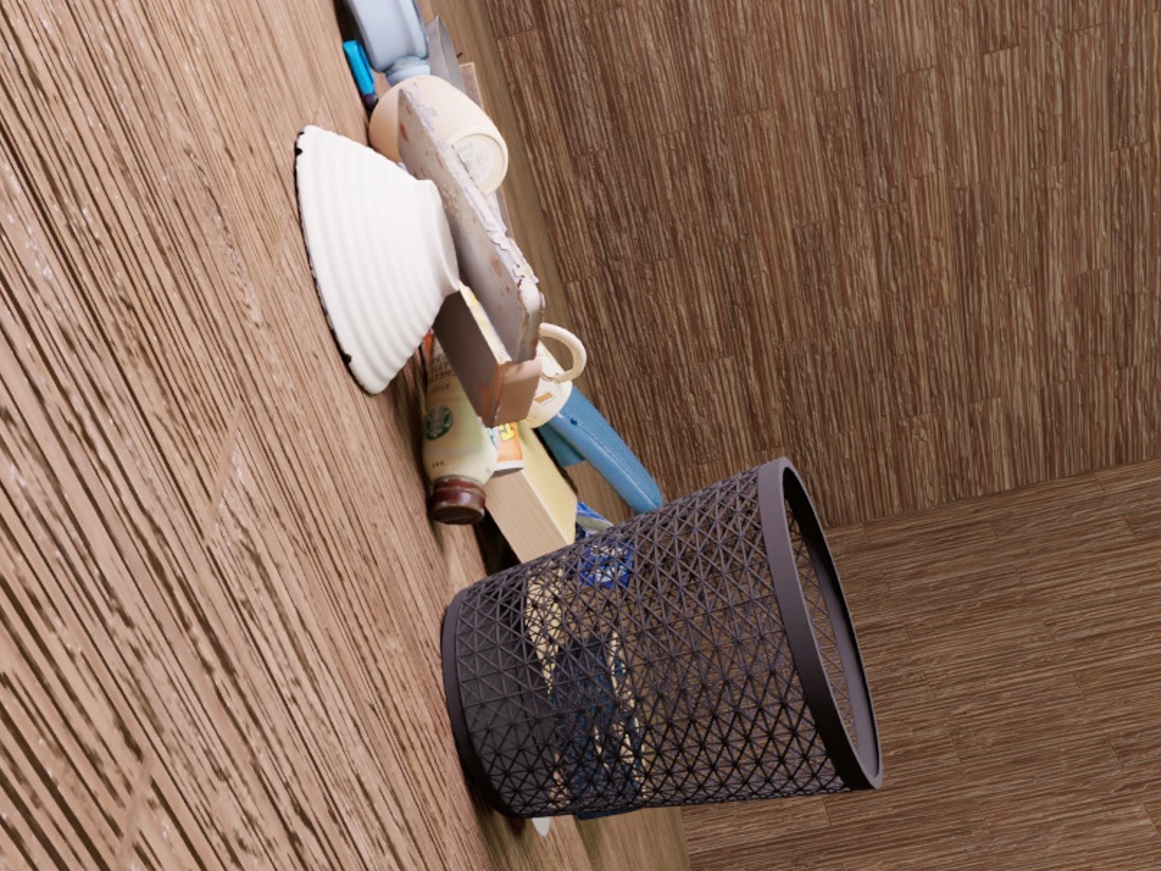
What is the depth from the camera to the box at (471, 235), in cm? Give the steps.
Opposite edges: (414, 86), (478, 414)
True size across the line of sight ≈ 23.3 cm
Apparent size = √((478 − 414)² + (414 − 86)²) = 334 px
Focal length ≈ 1320 px
Depth = focal length × true size ÷ apparent size = 1320 × 23.3 ÷ 334 = 92.1 cm
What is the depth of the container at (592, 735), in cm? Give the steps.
Opposite edges: (584, 636), (613, 814)
True size across the line of sight ≈ 19.0 cm
Apparent size = √((613 − 584)² + (814 − 636)²) = 180 px
Depth = focal length × true size ÷ apparent size = 1320 × 19.0 ÷ 180 = 139.3 cm
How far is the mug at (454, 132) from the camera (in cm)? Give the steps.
Opposite edges: (374, 107), (508, 168)
True size across the line of sight ≈ 11.7 cm
Apparent size = √((508 − 374)² + (168 − 107)²) = 147 px
Depth = focal length × true size ÷ apparent size = 1320 × 11.7 ÷ 147 = 105.1 cm
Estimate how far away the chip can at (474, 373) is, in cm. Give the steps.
Opposite edges: (469, 285), (458, 485)
True size across the line of sight ≈ 16.3 cm
Apparent size = √((469 − 458)² + (485 − 285)²) = 200 px
Depth = focal length × true size ÷ apparent size = 1320 × 16.3 ÷ 200 = 107.6 cm
